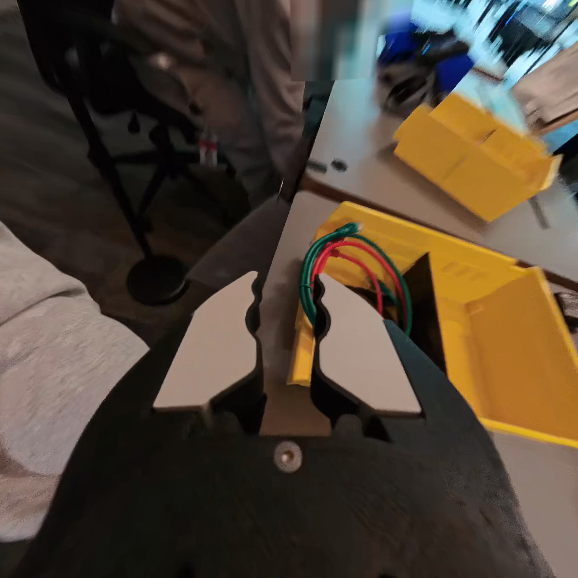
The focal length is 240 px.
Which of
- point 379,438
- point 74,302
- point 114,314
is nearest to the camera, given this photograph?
point 379,438

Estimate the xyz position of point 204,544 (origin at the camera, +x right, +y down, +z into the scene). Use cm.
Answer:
(-1.4, 4.1, 3.9)

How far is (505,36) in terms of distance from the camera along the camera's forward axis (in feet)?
10.662

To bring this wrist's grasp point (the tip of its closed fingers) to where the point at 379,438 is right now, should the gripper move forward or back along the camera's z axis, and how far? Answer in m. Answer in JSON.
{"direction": "back", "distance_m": 0.083}

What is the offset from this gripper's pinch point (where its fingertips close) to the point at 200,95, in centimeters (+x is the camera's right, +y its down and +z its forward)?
(-24.4, -52.7, 52.3)

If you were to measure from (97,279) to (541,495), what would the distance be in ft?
4.365

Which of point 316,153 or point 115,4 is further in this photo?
point 115,4

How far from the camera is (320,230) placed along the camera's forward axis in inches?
12.76

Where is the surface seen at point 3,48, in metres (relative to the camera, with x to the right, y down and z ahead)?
(-1.779, -1.501, 1.511)

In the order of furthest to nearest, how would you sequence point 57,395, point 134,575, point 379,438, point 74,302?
point 74,302 > point 57,395 > point 379,438 > point 134,575

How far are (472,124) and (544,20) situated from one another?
4.195 meters

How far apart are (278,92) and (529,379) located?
0.710m

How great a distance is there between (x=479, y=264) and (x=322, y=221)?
23.5 centimetres

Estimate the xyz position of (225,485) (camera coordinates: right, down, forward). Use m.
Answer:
(-0.012, 0.037, 0.046)

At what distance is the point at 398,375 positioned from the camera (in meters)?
0.073

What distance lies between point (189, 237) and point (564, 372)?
1.269m

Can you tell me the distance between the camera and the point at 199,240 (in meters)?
1.197

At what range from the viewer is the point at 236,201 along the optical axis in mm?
1378

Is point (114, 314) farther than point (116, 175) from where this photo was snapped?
Yes

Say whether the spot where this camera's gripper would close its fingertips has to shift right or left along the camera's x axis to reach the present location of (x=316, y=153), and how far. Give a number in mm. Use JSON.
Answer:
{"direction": "right", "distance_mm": 57}

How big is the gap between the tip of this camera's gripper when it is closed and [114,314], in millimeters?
1060

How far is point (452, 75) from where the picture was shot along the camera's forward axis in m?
0.831

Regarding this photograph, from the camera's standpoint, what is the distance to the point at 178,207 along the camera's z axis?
1.258 metres

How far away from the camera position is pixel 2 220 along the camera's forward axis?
1.017 m

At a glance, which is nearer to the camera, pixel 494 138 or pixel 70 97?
pixel 70 97

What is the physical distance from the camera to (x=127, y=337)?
0.694ft

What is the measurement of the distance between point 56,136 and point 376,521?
1955 millimetres
